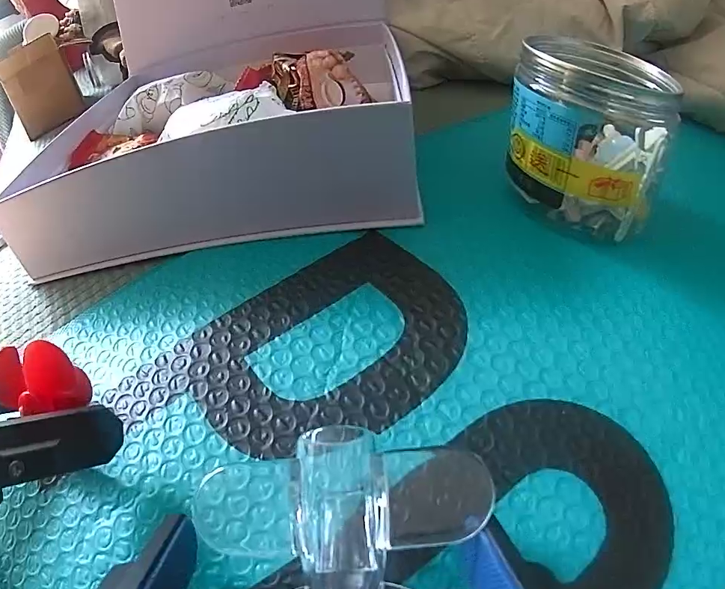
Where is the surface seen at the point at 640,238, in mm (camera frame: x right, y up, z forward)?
(137, 35, 198)

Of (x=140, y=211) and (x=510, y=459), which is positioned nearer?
(x=510, y=459)

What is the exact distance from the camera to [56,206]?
0.621ft

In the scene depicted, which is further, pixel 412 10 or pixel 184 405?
pixel 412 10

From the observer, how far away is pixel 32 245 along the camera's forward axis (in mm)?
203

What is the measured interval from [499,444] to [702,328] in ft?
0.371

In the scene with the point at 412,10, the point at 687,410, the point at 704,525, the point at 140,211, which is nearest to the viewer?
the point at 704,525

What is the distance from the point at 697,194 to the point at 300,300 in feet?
0.830

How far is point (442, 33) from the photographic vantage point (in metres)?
0.325

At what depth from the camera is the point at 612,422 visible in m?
0.131

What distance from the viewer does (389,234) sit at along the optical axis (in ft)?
0.670

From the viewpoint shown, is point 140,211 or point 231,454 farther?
point 140,211

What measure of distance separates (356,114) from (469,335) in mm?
94

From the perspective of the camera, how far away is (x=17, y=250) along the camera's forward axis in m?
0.204

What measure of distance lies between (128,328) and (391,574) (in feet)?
0.476

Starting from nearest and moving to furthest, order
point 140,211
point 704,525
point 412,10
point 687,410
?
1. point 704,525
2. point 687,410
3. point 140,211
4. point 412,10

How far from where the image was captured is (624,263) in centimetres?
18.5

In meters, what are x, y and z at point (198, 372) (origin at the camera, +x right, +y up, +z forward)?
(-0.059, -0.027, 0.157)

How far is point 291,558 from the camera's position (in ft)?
0.361

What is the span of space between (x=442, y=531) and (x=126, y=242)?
19.4cm

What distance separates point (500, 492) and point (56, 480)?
0.152m

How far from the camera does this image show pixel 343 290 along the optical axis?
18.2 centimetres

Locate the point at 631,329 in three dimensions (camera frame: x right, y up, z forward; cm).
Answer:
(10.5, -0.8, 15.8)
